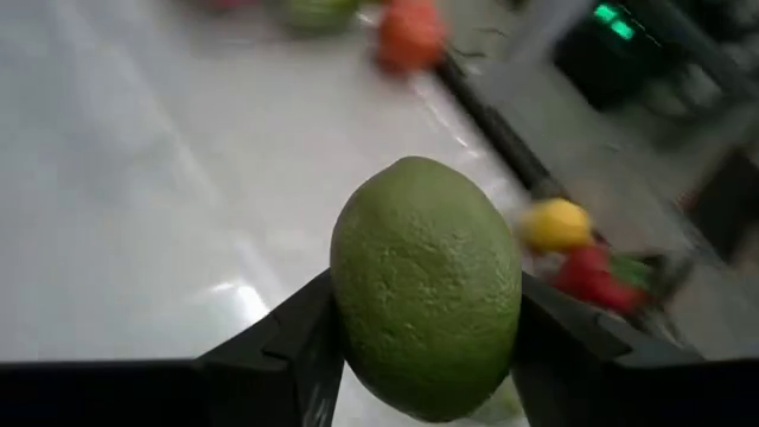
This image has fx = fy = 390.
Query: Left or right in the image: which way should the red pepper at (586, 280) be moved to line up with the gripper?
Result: left
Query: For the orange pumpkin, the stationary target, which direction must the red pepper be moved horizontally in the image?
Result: left
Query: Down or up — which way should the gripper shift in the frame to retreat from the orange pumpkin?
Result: down
